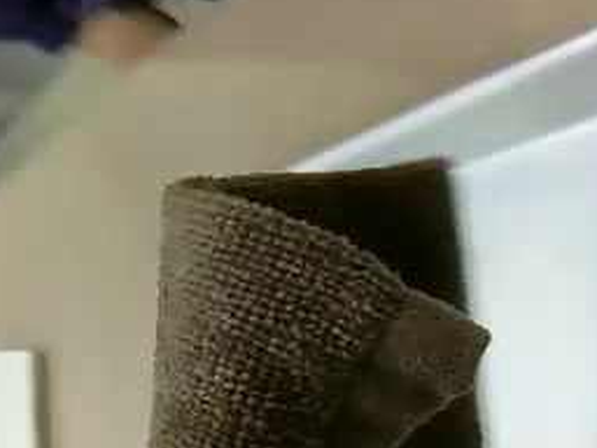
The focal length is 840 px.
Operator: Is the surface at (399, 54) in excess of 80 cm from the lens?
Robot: No
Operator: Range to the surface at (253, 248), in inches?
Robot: 4.4 in
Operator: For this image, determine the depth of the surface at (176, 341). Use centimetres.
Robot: 11.6 cm
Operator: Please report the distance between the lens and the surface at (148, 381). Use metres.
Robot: 0.486 m
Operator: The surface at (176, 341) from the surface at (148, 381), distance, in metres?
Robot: 0.384 m
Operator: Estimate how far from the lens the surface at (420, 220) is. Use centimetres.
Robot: 14.7 cm
